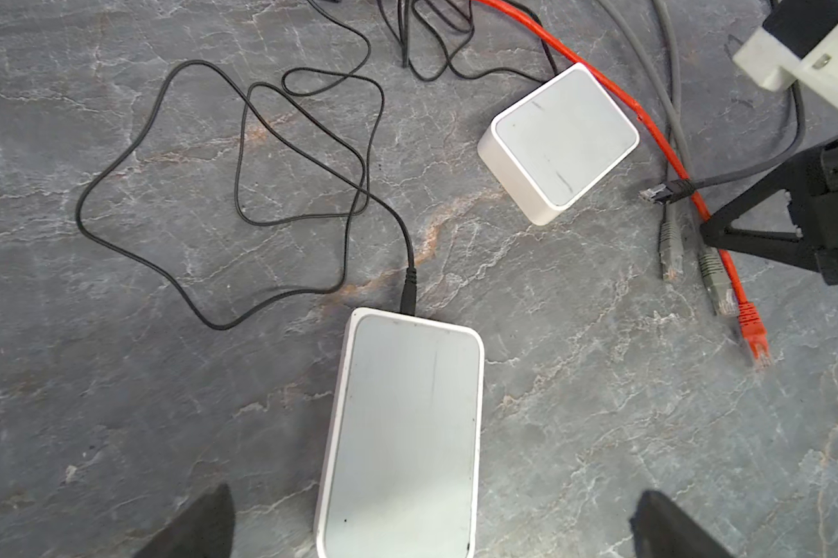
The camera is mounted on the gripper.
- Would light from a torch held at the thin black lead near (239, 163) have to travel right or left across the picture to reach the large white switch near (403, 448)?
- Right.
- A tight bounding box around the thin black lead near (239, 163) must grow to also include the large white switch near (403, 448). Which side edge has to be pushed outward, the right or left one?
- Right.
